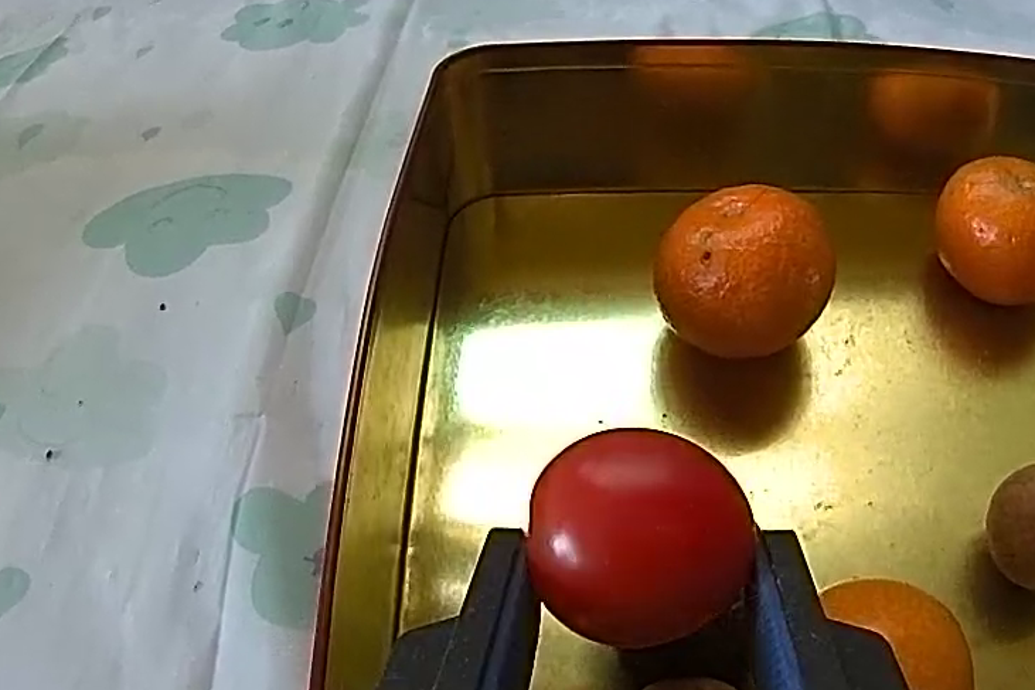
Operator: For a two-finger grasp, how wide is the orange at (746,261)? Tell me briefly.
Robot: The width of the orange at (746,261) is 41mm.
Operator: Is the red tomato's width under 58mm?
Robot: yes
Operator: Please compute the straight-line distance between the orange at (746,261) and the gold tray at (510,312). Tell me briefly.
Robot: Straight-line distance, the orange at (746,261) to the gold tray at (510,312): 63mm.
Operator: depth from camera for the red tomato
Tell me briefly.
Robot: The distance between the lens and the red tomato is 107mm.
